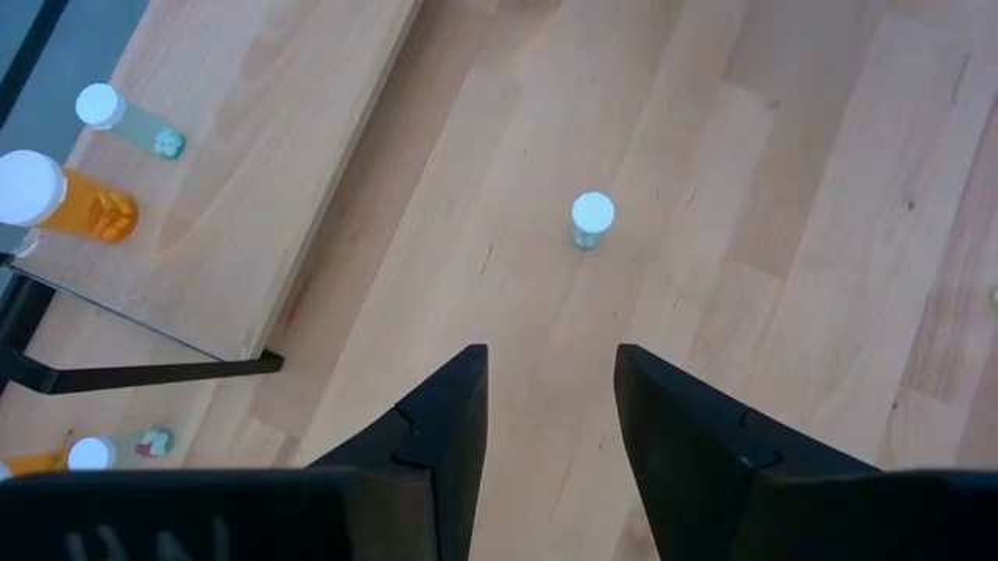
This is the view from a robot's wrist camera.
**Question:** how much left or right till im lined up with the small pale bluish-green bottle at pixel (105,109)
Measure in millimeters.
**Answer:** Left by 255 mm

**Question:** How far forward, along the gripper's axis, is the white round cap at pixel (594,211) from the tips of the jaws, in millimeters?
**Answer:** ~223 mm

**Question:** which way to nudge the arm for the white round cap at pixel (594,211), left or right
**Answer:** Right

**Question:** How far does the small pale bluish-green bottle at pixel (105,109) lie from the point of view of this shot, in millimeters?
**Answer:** ~306 mm

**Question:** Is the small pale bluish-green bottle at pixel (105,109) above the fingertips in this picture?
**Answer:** Yes

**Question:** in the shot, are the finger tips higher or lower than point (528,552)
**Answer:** Higher

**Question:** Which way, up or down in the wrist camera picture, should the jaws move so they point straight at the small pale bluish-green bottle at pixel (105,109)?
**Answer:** Up

